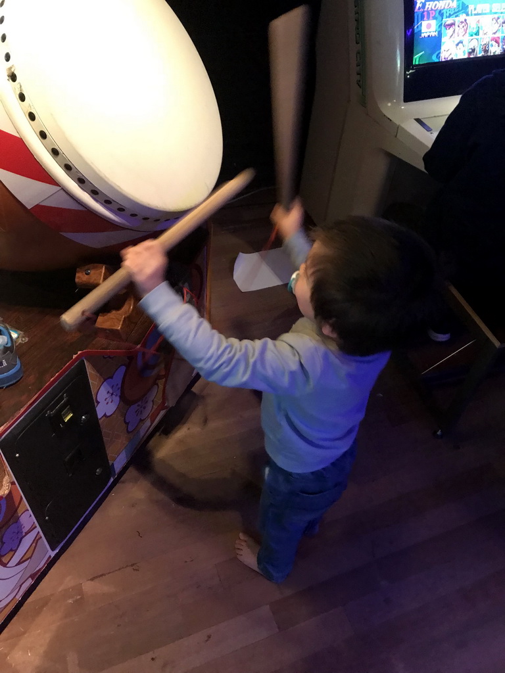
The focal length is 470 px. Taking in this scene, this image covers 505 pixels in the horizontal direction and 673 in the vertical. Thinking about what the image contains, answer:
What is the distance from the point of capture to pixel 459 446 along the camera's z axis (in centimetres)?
136

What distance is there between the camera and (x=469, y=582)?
1.12 m

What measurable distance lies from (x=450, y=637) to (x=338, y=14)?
1.70 meters

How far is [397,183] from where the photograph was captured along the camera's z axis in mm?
1648

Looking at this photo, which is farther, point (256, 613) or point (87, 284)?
point (256, 613)

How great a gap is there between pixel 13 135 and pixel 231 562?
3.12ft

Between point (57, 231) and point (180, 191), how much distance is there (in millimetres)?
194

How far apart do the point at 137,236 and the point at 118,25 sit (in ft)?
0.97

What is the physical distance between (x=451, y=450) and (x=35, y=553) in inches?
42.6

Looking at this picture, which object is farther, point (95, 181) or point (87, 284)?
point (87, 284)

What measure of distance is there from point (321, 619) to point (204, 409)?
0.59 m

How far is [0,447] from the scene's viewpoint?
0.71 m

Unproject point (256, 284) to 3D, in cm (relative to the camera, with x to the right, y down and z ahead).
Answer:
(2, -19, 171)

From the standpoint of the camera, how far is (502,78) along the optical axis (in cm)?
94

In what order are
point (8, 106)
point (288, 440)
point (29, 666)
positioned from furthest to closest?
point (29, 666), point (288, 440), point (8, 106)

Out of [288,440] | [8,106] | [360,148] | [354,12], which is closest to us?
[8,106]

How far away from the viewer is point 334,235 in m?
0.60

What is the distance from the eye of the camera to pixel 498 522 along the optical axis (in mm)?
1222

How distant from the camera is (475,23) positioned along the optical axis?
3.98 feet

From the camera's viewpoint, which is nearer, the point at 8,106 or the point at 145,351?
the point at 8,106

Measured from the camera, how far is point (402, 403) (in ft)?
4.70

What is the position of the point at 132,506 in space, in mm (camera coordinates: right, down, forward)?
(-292, 414, 1155)

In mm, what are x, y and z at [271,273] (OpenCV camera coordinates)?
(70, -236, 1767)
